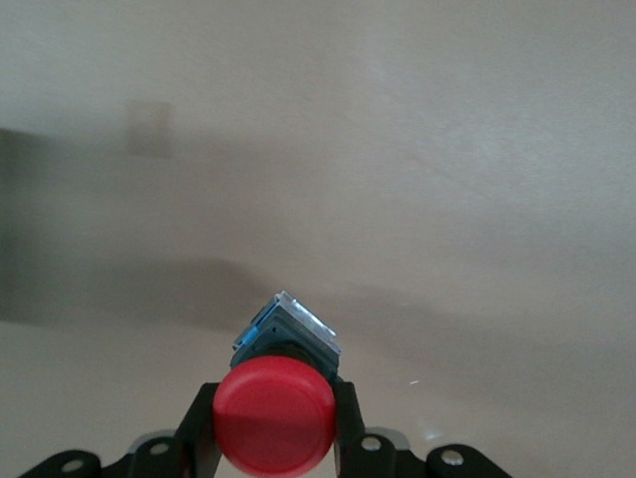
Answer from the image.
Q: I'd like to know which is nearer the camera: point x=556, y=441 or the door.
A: door not visible
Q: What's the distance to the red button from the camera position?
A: 13.6 cm
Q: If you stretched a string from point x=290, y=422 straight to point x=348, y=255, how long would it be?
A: 13.8 cm
